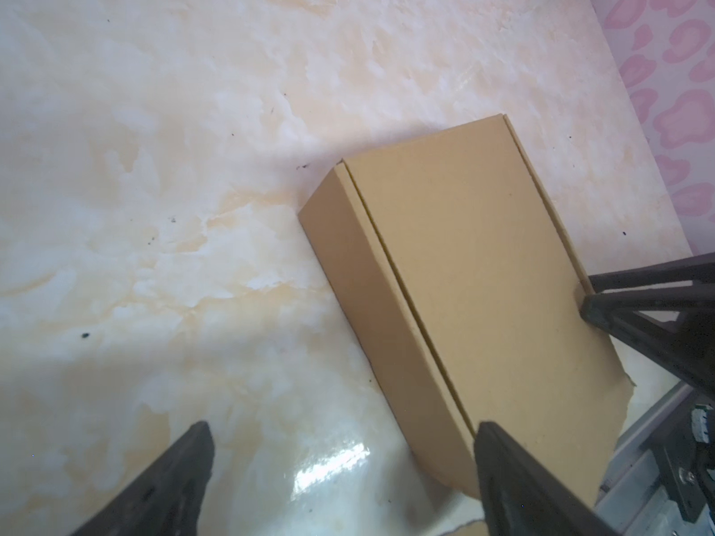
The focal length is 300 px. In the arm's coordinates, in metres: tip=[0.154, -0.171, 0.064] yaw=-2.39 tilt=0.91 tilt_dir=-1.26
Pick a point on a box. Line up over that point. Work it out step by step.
Box: pixel (430, 220)
Where the gripper would land: (286, 416)
Offset right in the picture ≈ 0.052 m
Offset up in the picture ≈ 0.086 m
Picture right, in the arm's axes = (cos(yaw), sin(yaw)) = (cos(-2.39), sin(-2.39)) = (-0.731, -0.683)
Picture up, in the arm's axes = (-sin(yaw), cos(yaw)) = (0.683, -0.731)
Move = offset right × picture right + offset up × picture up = 0.052 × (-0.731, -0.683) + 0.086 × (0.683, -0.731) = (0.021, -0.098) m
Target = tip + move = (0.154, -0.171) + (0.021, -0.098) = (0.175, -0.269) m
Distance to move = √(0.021² + (-0.098)²) = 0.100 m
Lined up to begin with (within 0.02 m)? 0.100 ≥ 0.02, so no
